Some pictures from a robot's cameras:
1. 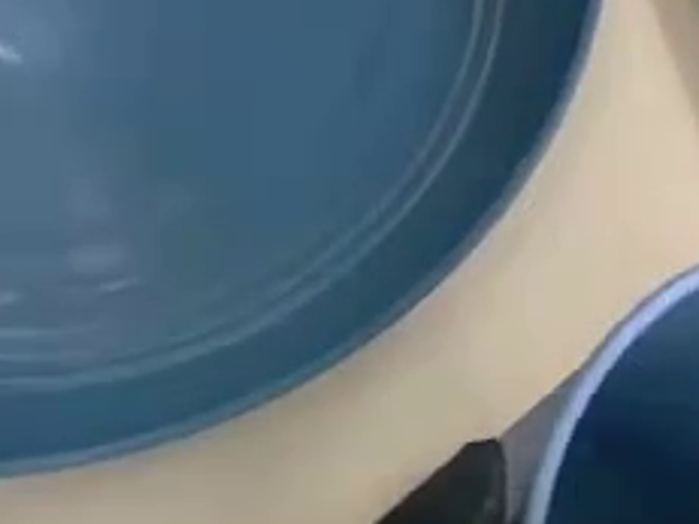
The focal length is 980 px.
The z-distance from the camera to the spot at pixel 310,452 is 21.1 centimetres.
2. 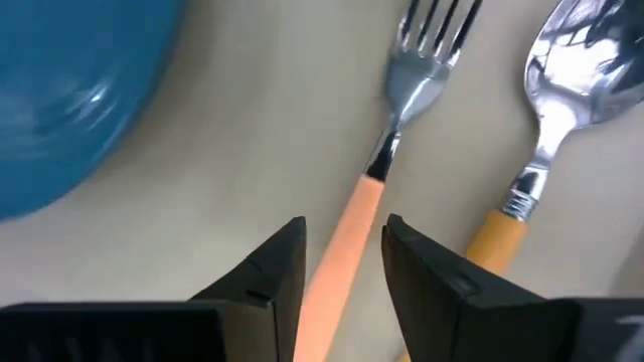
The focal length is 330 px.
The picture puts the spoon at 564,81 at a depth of 10.8 centimetres.
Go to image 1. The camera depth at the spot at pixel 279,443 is 21.2 centimetres.
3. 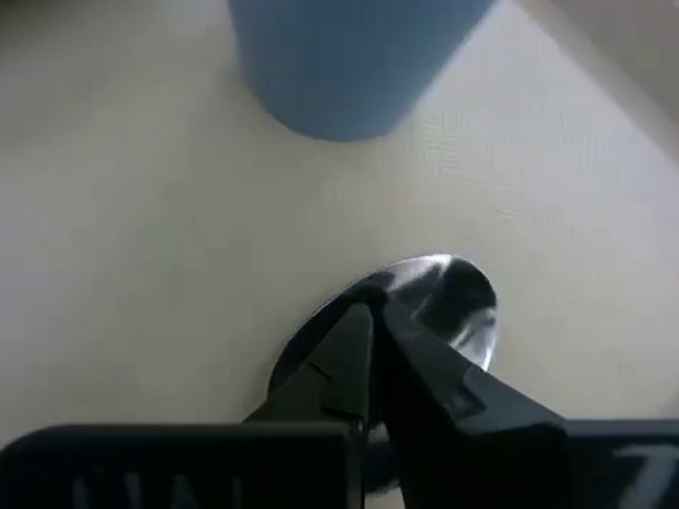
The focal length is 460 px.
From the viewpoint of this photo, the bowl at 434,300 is 11.2 centimetres away.
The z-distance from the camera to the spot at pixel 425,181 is 13.3 centimetres.
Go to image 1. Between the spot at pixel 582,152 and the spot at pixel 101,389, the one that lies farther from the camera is the spot at pixel 582,152.
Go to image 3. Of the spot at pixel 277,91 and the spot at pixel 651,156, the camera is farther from the spot at pixel 651,156.
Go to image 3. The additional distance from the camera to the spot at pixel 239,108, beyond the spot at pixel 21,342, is 2.7 centimetres.
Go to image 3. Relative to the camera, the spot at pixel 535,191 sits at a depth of 13.6 centimetres.
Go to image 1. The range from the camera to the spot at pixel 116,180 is 22.6 centimetres.
